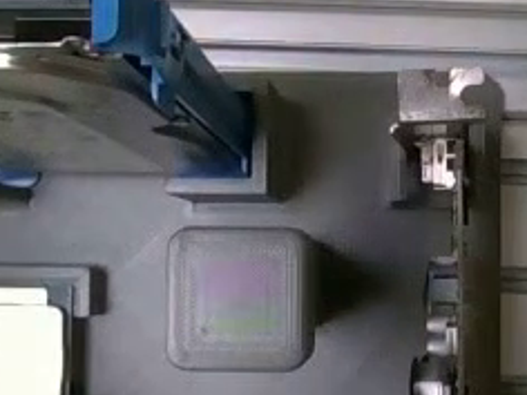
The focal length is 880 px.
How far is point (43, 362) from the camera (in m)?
0.296
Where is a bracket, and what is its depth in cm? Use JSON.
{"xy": [438, 126], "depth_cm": 20.6}
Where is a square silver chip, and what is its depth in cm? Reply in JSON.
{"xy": [10, 355], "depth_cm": 29.6}
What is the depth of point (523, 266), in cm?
31.8
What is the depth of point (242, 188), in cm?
27.9
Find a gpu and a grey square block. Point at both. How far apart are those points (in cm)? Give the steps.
Gpu: at (454, 338), depth ≈ 24.1 cm
Grey square block: at (237, 293), depth ≈ 17.4 cm
Offset in the image plane ≈ 5.0 cm
Depth offset = 24.1 - 17.4 = 6.7 cm
Distance = sqrt(offset in the image plane^2 + depth offset^2) = sqrt(5.0^2 + 6.7^2) = 8.4 cm
